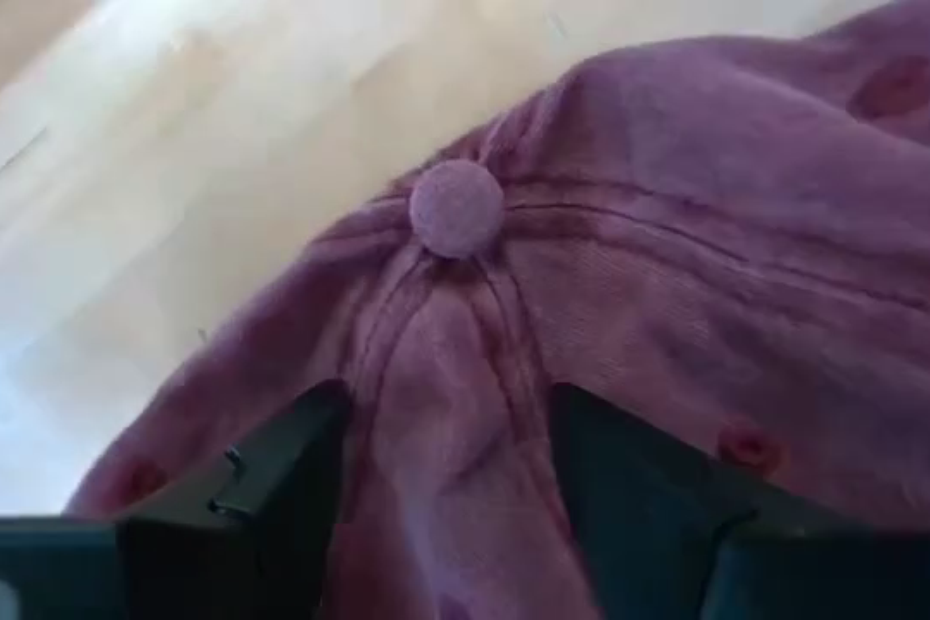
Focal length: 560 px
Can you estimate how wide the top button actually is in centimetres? 1.8 centimeters
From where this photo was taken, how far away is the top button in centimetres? 10.3 centimeters
